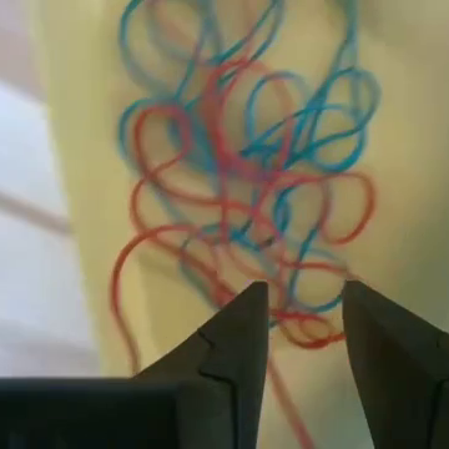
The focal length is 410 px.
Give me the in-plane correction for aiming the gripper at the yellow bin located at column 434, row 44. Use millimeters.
65 millimetres to the right / 69 millimetres up

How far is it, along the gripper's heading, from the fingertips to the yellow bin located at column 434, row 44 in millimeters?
105 millimetres

